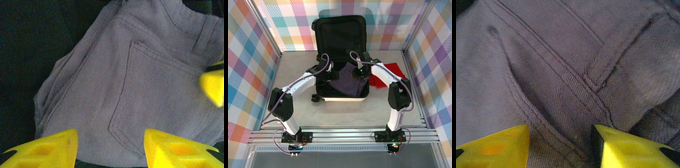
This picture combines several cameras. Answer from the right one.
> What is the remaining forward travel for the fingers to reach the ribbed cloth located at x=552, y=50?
Still 3.3cm.
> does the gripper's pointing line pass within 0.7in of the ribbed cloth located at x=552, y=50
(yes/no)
no
